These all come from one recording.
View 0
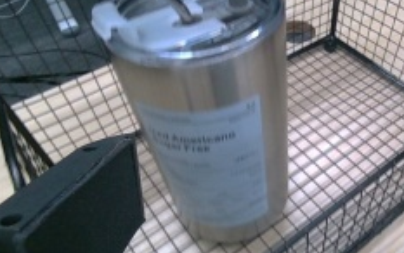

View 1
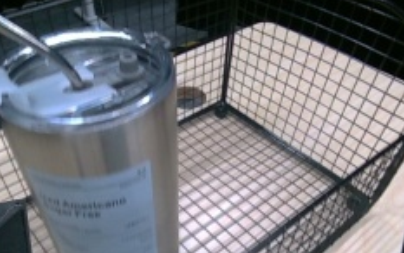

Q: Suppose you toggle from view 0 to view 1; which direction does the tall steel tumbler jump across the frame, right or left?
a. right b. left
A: b
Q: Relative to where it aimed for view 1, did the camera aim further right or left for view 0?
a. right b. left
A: b
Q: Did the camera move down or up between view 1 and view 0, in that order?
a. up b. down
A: b
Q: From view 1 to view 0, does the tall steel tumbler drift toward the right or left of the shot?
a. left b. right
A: b
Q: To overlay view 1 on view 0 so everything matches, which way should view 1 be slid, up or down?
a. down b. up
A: b
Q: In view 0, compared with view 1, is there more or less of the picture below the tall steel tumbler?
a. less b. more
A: b
